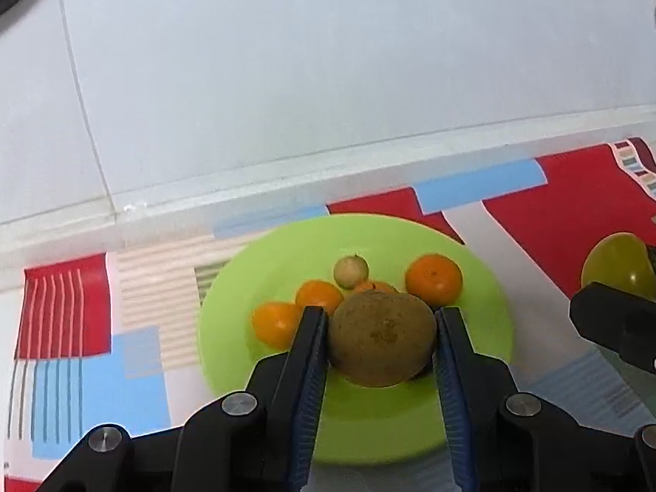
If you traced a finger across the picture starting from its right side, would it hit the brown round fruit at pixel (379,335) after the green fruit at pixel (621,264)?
yes
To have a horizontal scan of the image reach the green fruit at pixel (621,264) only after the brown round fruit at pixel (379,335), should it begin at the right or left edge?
left
